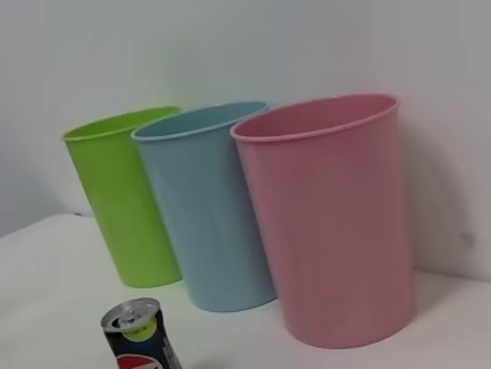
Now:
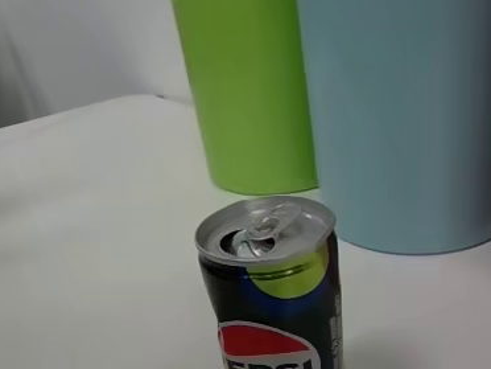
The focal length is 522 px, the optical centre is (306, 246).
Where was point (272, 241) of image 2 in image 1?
[133, 319]
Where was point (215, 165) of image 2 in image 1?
[121, 272]
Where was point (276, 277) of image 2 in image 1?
[136, 333]
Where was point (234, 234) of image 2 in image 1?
[118, 319]
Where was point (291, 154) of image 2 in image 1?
[167, 259]
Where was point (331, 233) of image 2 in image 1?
[158, 311]
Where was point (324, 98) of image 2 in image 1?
[172, 233]
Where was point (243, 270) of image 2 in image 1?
[121, 333]
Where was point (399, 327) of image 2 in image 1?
[221, 351]
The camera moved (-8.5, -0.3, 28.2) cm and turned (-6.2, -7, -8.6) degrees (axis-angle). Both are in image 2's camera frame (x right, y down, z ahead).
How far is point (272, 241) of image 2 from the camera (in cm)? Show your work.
In image 1: (133, 319)
Lens distortion: small
With the camera's turn undone = (133, 319) rotated by (6.2, 7, 8.6) degrees = (198, 240)
Shift in x = 198 − 272 = -74 px
Pixels from centre = 198 − 306 = -108 px
Depth = (focal length × move right − pixels from centre × move ahead) / shift = (522 × (-8.5) − (-108) × 28.2) / (-74) = (-4437 − (-3045.6)) / (-74) = -1391.4 / (-74) = 18.8 cm
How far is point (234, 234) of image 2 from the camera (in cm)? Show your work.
In image 1: (118, 319)
Lens distortion: small
With the camera's turn undone = (118, 319) rotated by (6.2, 7, 8.6) degrees = (184, 238)
Shift in x = 184 − 234 = -50 px
Pixels from centre = 184 − 306 = -122 px
Depth = (focal length × move right − pixels from centre × move ahead) / shift = (522 × (-8.5) − (-122) × 28.2) / (-50) = (-4437 − (-3440.4)) / (-50) = -996.6 / (-50) = 19.9 cm
